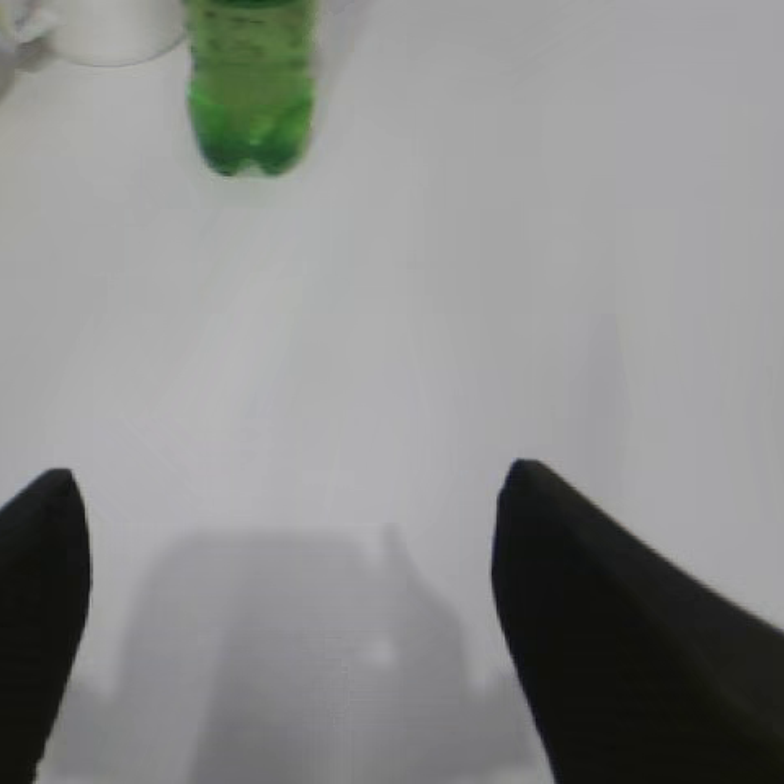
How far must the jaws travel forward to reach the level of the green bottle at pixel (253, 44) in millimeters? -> around 202 millimetres
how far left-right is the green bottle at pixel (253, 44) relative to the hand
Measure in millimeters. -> 11 millimetres left
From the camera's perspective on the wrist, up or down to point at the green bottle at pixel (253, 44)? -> up
